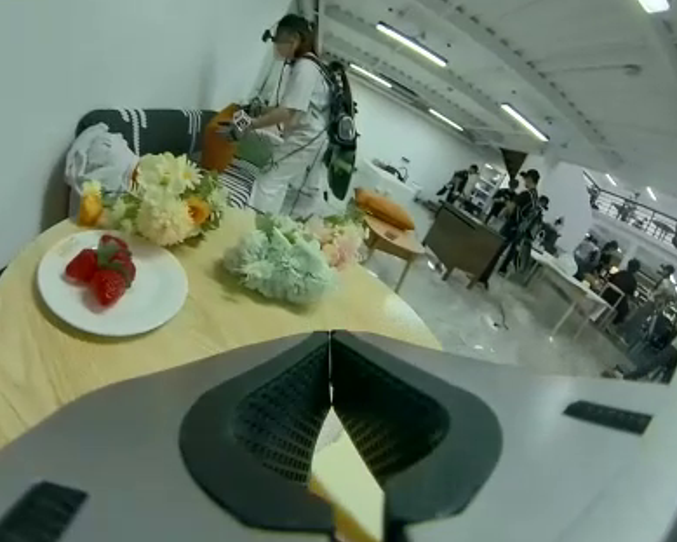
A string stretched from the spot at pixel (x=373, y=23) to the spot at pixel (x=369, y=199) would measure 3.60 m.
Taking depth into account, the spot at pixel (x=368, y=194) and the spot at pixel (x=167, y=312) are 1.95 m apart.
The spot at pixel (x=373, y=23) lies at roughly 3.07 m from the camera.
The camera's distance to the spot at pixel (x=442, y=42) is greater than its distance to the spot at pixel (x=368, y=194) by 0.78 m.
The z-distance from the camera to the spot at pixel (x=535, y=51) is 1.93 m.
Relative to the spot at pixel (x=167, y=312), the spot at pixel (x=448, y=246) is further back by 2.64 m.
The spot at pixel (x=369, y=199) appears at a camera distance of 1.99 m.
